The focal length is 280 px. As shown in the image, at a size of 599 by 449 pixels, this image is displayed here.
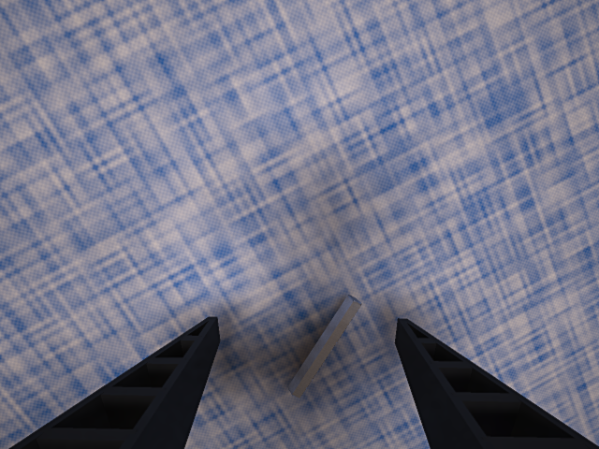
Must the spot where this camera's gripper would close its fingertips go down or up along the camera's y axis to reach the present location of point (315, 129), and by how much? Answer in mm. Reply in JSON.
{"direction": "up", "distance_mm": 93}

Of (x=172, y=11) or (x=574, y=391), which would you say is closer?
(x=172, y=11)

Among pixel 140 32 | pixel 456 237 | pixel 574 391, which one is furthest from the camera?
pixel 574 391

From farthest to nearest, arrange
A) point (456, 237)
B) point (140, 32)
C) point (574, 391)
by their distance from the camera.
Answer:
point (574, 391), point (456, 237), point (140, 32)

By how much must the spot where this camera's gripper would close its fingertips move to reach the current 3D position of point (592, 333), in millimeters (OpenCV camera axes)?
(180, 22, 51)

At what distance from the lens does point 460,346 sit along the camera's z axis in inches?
6.51

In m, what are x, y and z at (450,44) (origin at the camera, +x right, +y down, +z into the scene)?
(0.076, -0.090, 0.139)

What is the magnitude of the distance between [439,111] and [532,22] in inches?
2.53

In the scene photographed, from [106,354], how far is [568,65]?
0.937 ft

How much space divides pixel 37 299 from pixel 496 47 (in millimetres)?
262

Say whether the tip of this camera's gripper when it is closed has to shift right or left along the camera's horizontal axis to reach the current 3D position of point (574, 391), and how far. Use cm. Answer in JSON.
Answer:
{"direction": "right", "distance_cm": 17.3}

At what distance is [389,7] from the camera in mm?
134

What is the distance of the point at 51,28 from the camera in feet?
0.40

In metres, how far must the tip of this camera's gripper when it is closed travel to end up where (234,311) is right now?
0.04

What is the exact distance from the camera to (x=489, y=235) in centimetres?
15.7

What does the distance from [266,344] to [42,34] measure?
7.01 inches

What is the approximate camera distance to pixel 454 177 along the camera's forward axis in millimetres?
150

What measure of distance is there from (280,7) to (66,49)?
97mm

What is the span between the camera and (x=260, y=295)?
0.15m

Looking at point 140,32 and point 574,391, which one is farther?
point 574,391

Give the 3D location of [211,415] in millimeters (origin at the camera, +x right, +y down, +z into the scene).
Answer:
(-49, 107, 155)

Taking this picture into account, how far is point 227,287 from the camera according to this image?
14.6cm

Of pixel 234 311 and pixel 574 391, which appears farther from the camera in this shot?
pixel 574 391

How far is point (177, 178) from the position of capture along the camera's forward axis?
0.14 meters

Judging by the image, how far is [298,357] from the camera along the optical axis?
156mm

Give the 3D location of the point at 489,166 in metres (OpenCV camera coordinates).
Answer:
(0.103, -0.031, 0.151)

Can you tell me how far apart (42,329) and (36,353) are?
0.01 metres
